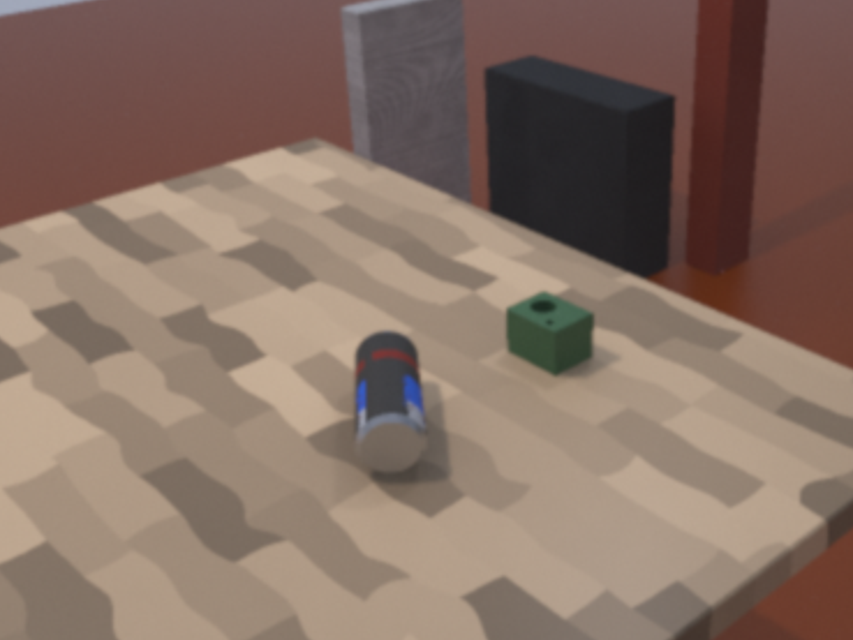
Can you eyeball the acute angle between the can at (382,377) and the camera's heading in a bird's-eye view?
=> 1 deg
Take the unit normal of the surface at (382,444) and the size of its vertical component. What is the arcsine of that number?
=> 0 deg
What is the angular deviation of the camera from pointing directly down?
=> 61 deg
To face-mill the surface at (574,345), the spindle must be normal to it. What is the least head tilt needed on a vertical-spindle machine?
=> 90 deg
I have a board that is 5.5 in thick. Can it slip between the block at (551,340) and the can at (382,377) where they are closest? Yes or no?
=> no
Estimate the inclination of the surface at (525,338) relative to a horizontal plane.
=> 90 deg
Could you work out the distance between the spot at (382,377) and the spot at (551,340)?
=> 6.2 in
